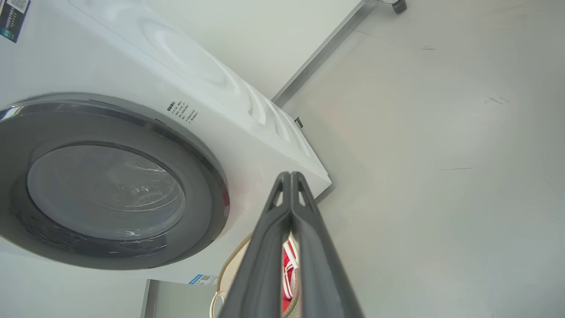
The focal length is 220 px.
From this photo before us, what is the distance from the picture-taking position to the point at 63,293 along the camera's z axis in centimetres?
73.1

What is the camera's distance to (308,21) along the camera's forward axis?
729 mm

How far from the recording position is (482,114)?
0.365 metres

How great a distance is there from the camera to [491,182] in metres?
0.338

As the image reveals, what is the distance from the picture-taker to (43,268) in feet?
2.284

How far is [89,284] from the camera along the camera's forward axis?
0.781m
